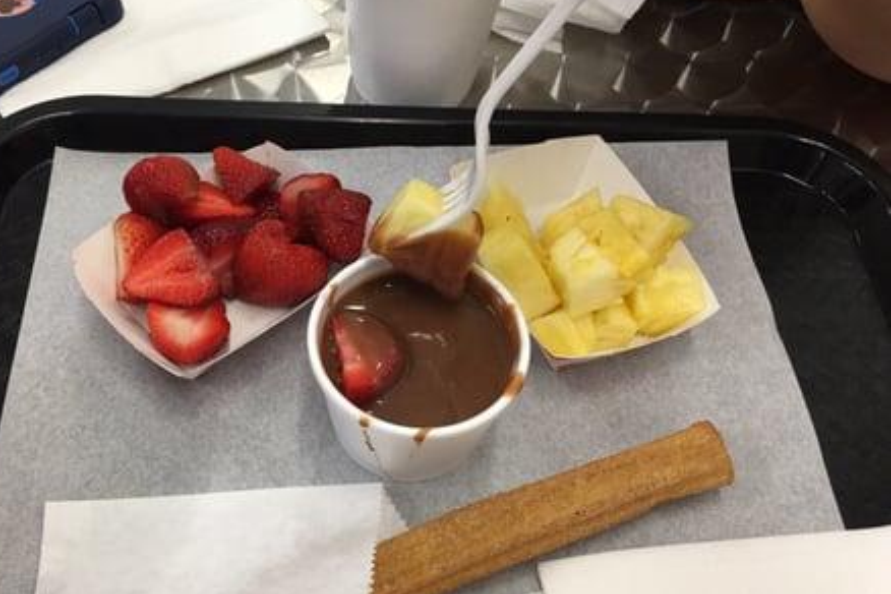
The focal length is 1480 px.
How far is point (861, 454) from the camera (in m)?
0.591
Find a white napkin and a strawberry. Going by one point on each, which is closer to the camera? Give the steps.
White napkin: pixel (182, 31), depth ≈ 71.2 cm
Strawberry: pixel (171, 273), depth ≈ 58.3 cm
Compare the depths: 58.3 < 71.2
Closer to the camera: strawberry
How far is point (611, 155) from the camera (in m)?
0.639
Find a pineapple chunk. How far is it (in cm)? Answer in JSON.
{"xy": [428, 249], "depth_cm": 56.1}
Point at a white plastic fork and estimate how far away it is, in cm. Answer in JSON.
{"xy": [489, 102], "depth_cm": 54.8}
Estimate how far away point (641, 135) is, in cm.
66.2
